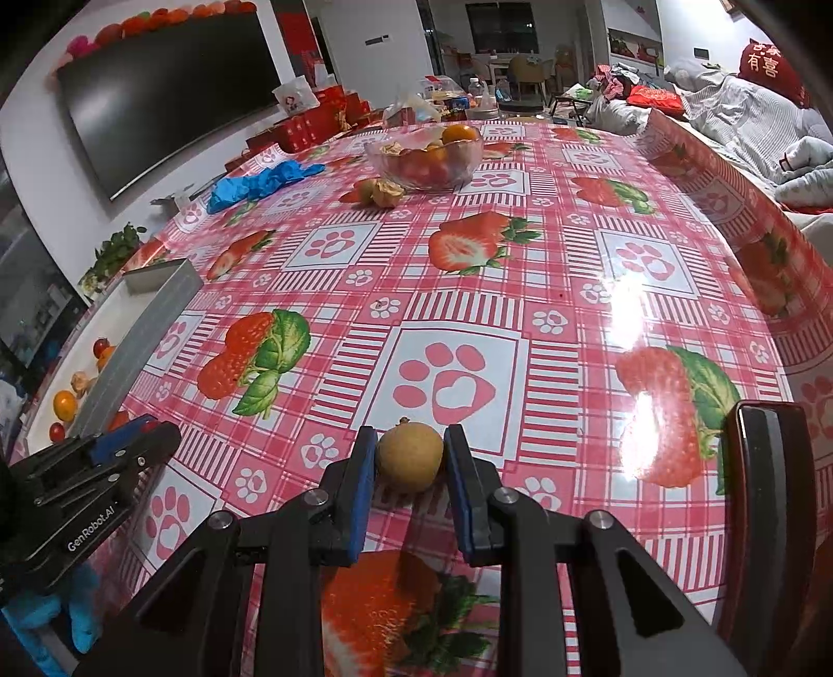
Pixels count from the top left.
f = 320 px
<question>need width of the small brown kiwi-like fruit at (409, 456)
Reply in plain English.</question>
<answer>roughly 0.9 inches</answer>
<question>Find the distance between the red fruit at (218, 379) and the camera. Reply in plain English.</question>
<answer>It's about 7.4 inches away.</answer>
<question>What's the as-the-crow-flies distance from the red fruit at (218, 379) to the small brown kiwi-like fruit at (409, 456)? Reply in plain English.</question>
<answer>My estimate is 6.0 inches.</answer>
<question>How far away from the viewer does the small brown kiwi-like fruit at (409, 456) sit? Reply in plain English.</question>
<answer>4.2 inches or so.</answer>
